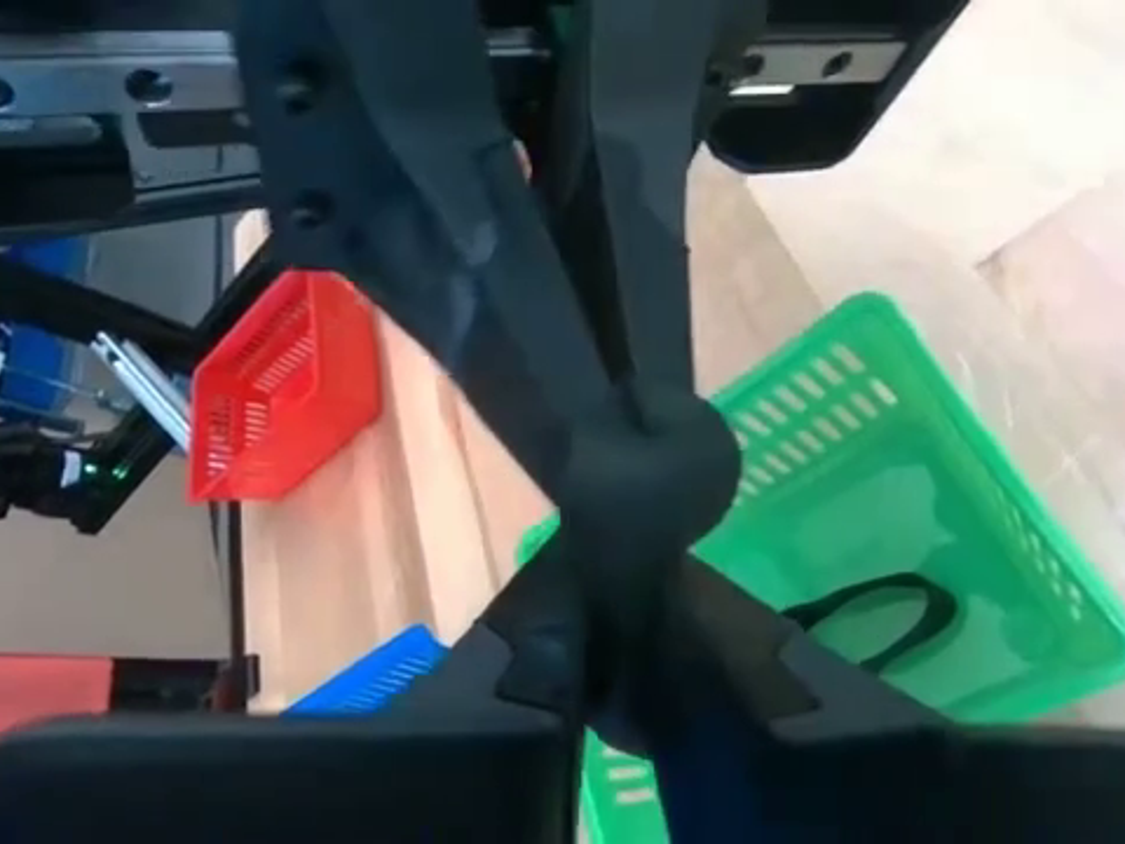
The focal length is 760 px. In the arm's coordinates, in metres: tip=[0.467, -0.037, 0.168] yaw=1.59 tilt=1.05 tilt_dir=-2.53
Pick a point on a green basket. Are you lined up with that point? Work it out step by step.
Green basket: at (882, 488)
Spot straight below the gripper: (984, 667)
Error right in the image ≈ -0.017 m
Error up in the image ≈ 0.058 m
Image right, in the arm's axes = (cos(yaw), sin(yaw)) = (cos(1.59), sin(1.59)) = (-0.019, 1.000)
Image up, in the arm's axes = (-sin(yaw), cos(yaw)) = (-1.000, -0.019)
Move = error right × image right + error up × image up = -0.017 × (-0.019, 1.000) + 0.058 × (-1.000, -0.019) = (-0.058, -0.018) m
Goal = tip + move = (0.467, -0.037) + (-0.058, -0.018) = (0.409, -0.055) m
Length of the move = √((-0.058)² + (-0.018)²) = 0.061 m
Lined up (within 0.02 m)? 0.061 ≥ 0.02, so no
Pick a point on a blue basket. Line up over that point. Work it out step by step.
Blue basket: at (392, 666)
Spot straight below the gripper: (984, 667)
Error right in the image ≈ -0.205 m
Error up in the image ≈ 0.015 m
Image right, in the arm's axes = (cos(yaw), sin(yaw)) = (cos(1.59), sin(1.59)) = (-0.019, 1.000)
Image up, in the arm's axes = (-sin(yaw), cos(yaw)) = (-1.000, -0.019)
Move = error right × image right + error up × image up = -0.205 × (-0.019, 1.000) + 0.015 × (-1.000, -0.019) = (-0.011, -0.205) m
Goal = tip + move = (0.467, -0.037) + (-0.011, -0.205) = (0.456, -0.242) m
Length of the move = √((-0.011)² + (-0.205)²) = 0.205 m
Already lined up (within 0.02 m)? 0.205 ≥ 0.02, so no
